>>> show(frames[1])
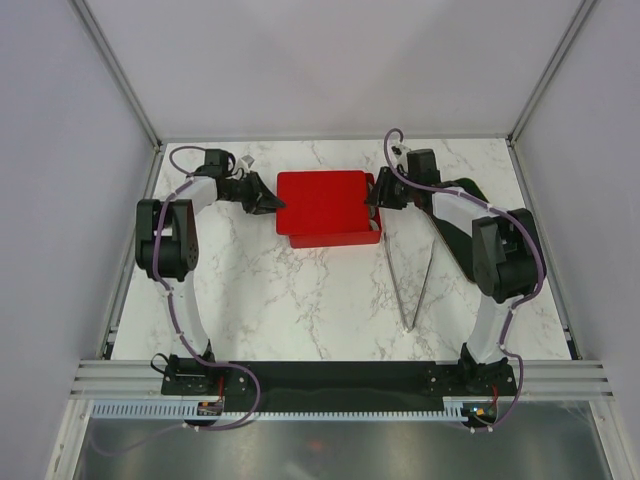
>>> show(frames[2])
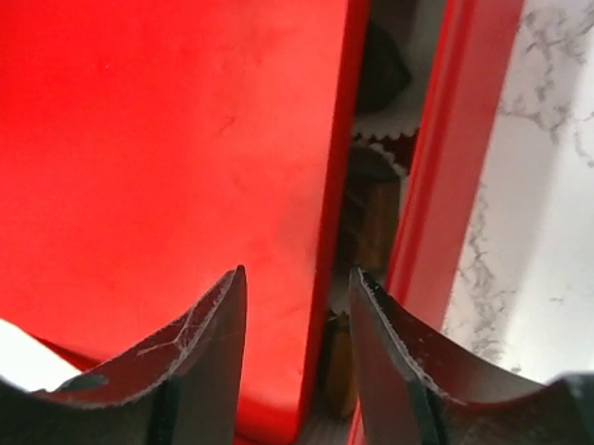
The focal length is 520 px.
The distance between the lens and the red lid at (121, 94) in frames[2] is 0.193 m.
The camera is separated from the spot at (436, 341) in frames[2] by 0.094 m.
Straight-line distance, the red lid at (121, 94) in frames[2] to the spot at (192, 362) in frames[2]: 0.138 m.
